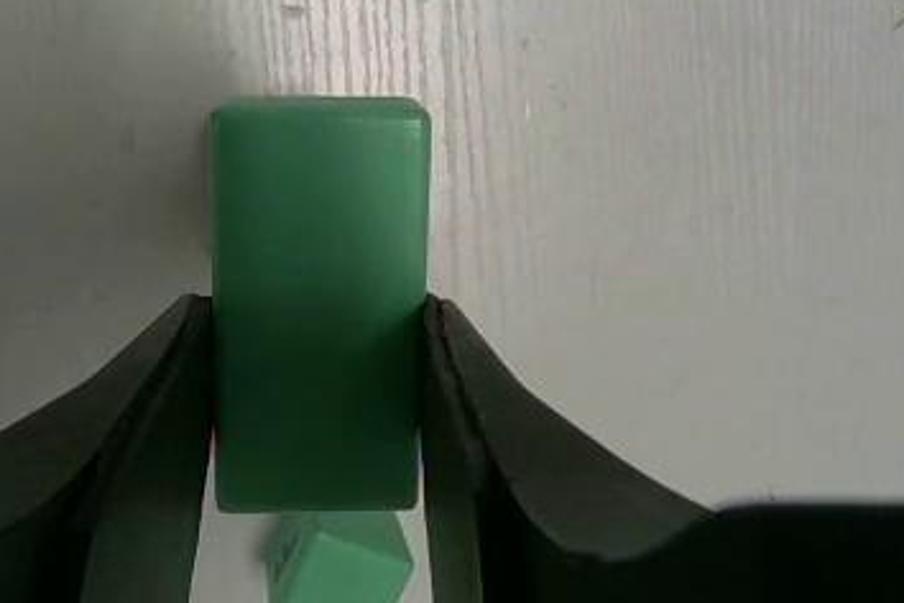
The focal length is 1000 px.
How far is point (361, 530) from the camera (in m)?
0.266
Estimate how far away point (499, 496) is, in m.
0.079
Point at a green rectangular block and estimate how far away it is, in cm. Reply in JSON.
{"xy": [320, 182], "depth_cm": 13.5}
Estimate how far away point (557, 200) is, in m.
0.279
